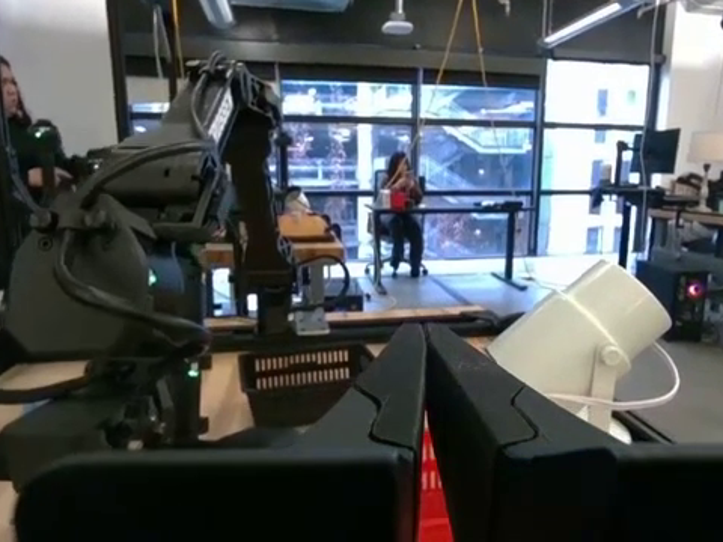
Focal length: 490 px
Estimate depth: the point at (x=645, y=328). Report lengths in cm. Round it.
44 cm
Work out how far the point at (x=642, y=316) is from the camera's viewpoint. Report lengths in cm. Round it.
43 cm
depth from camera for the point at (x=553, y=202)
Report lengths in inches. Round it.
175 in
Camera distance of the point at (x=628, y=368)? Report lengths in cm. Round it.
44 cm
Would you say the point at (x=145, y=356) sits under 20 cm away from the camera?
no
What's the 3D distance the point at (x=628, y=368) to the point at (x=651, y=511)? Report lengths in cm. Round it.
47 cm
